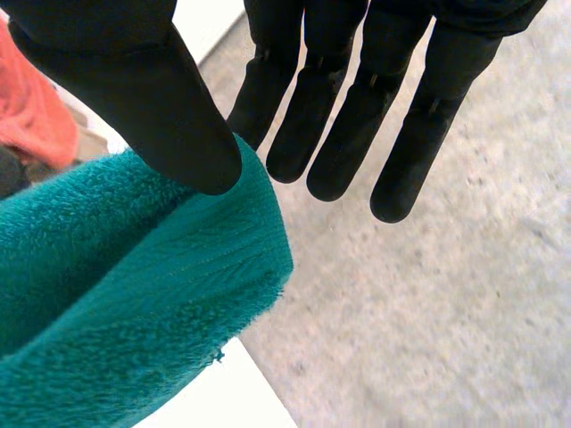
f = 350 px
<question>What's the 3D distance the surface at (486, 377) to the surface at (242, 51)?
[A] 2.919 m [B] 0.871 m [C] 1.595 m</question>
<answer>[B]</answer>
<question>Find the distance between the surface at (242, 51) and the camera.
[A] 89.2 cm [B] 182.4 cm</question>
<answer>[A]</answer>
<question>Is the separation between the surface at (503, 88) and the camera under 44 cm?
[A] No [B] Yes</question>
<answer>[A]</answer>
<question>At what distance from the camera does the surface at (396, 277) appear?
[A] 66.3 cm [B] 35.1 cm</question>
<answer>[A]</answer>
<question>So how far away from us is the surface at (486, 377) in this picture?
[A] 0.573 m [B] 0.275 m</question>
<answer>[A]</answer>
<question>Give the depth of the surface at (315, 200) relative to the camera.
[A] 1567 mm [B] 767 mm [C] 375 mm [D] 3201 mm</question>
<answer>[B]</answer>
